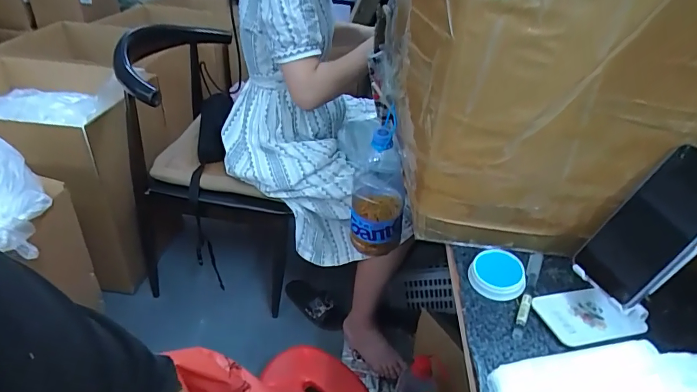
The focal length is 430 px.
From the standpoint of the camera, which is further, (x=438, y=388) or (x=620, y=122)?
(x=438, y=388)

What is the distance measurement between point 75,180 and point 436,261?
3.105ft

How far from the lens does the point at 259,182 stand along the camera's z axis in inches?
39.57

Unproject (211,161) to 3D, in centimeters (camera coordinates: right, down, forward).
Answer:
(-37.0, -9.2, 114.7)

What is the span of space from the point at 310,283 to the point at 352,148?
49.4 centimetres

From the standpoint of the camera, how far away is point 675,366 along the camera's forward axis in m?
0.40

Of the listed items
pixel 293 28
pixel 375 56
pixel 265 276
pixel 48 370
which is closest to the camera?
pixel 48 370

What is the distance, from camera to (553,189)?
1.636 ft

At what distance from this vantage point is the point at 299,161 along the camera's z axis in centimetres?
99.1

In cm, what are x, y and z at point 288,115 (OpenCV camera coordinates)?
(-14.2, -19.0, 100.4)

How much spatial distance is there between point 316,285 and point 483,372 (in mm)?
988

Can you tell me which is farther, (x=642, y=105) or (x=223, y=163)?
(x=223, y=163)

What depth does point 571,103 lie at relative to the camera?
43.6cm

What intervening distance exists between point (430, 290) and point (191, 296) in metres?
0.69

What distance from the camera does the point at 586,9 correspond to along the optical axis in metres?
0.41

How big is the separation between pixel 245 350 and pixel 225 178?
1.742 feet

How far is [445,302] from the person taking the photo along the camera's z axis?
1.23 metres

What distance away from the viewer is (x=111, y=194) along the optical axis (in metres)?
1.08

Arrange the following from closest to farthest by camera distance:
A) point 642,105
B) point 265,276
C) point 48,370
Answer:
point 48,370 < point 642,105 < point 265,276

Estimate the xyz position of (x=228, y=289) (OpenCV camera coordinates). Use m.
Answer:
(-0.347, 0.270, 1.228)

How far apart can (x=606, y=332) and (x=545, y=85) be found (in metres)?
0.27

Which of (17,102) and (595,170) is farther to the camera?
(17,102)

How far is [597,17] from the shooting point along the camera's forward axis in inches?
16.37
